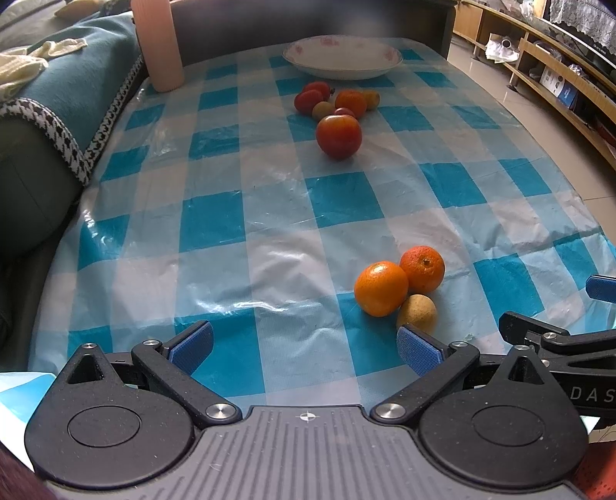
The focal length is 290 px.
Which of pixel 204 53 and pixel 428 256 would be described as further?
pixel 204 53

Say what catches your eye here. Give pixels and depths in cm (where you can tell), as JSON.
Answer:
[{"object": "small tan fruit", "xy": [417, 312], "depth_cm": 16.0}, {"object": "large red tomato", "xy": [338, 136], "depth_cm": 23.5}, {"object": "teal cover", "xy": [69, 89]}, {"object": "tall pink ribbed cup", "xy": [158, 42], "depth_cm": 29.0}, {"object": "empty white plate", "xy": [342, 57], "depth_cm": 38.6}]

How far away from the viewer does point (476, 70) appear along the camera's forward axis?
3.679 ft

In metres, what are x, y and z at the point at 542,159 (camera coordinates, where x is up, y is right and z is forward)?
(0.131, 0.302, 0.263)

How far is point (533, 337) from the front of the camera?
8.8 cm

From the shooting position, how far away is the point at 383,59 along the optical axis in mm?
365

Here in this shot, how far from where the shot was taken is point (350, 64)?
0.373m

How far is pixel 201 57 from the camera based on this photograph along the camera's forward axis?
420mm

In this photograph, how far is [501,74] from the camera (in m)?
1.083

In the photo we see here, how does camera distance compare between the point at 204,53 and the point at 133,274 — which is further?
the point at 204,53

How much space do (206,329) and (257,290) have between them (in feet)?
0.218

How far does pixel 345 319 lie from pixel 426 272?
0.197ft

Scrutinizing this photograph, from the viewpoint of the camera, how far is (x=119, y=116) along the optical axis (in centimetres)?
33.0

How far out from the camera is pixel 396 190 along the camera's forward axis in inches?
9.36

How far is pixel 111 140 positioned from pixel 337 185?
31.1 centimetres

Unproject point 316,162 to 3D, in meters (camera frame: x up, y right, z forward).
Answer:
(0.091, 0.008, 0.258)

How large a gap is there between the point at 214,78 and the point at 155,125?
14.1 centimetres

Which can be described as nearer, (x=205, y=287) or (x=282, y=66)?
(x=205, y=287)
